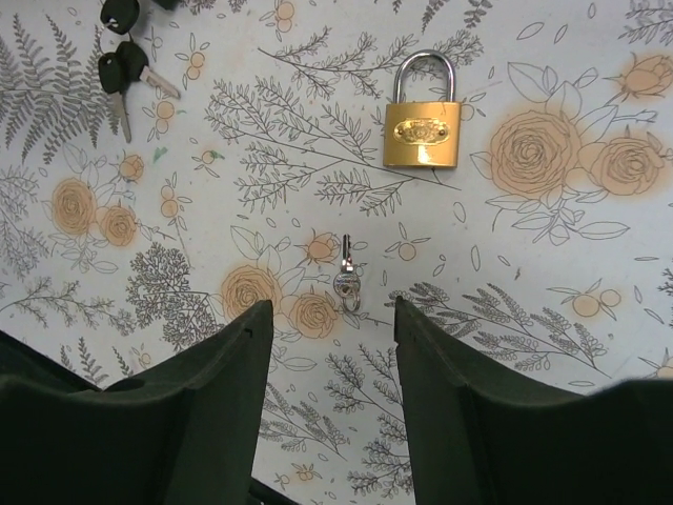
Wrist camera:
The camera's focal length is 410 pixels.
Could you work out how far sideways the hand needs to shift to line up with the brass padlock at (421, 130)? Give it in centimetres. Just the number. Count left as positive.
-4
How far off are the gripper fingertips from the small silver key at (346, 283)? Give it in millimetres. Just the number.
81
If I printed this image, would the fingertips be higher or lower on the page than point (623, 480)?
higher
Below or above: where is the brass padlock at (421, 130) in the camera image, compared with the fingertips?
above
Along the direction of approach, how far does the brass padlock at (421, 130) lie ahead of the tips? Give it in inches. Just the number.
4
